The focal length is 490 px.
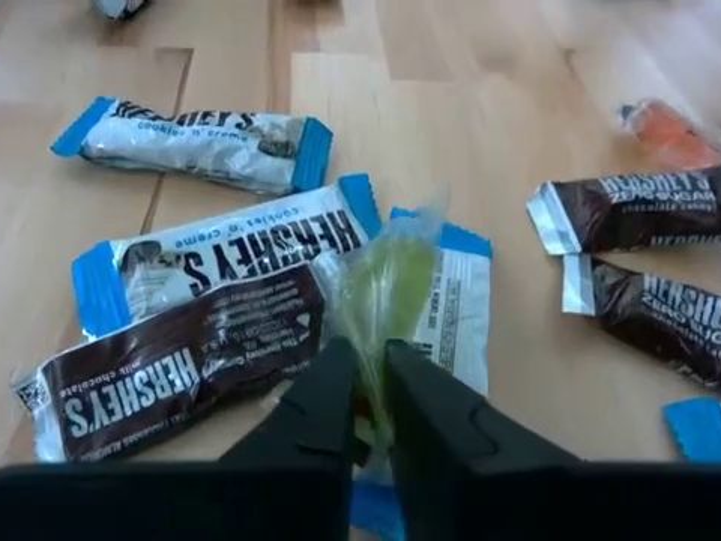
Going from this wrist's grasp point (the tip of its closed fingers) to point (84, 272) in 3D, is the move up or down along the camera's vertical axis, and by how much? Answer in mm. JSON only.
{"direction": "up", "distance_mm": 19}

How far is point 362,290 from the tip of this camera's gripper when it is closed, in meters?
0.020

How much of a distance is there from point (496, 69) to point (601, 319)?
5.46 inches

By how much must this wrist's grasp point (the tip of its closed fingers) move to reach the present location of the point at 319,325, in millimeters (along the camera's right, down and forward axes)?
(-13, -6, 15)

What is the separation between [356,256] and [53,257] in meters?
0.090

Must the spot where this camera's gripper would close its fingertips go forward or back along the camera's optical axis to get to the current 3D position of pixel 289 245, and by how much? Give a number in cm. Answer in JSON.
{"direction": "forward", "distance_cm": 2.9}

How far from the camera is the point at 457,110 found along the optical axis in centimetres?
20.6

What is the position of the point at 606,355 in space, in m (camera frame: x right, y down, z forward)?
(0.068, 0.024, 0.140)

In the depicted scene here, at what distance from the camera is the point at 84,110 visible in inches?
6.60

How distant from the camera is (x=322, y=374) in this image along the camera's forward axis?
0.084 m

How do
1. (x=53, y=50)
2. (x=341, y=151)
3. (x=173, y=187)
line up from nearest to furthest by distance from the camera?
(x=173, y=187), (x=341, y=151), (x=53, y=50)

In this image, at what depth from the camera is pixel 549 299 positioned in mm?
150

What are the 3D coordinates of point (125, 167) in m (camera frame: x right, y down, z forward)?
(-0.081, -0.035, 0.161)

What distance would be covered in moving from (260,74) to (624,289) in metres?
0.161

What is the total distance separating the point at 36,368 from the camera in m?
0.110

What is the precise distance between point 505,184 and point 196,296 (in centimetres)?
11.7

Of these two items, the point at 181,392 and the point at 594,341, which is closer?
the point at 181,392

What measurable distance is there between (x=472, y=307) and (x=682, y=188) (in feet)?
0.290

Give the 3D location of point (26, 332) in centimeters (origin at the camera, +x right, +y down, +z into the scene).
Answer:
(-8.9, 1.7, 12.2)

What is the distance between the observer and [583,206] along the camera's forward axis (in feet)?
0.540

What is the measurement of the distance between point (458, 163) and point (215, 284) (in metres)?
0.104

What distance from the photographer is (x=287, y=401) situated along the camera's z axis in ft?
0.240

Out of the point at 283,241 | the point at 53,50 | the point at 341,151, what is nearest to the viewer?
the point at 283,241

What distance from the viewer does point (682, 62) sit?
252 millimetres

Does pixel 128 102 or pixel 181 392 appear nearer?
pixel 181 392

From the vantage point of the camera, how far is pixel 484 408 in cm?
7.4

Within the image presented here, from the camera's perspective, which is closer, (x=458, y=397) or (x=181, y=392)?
(x=458, y=397)
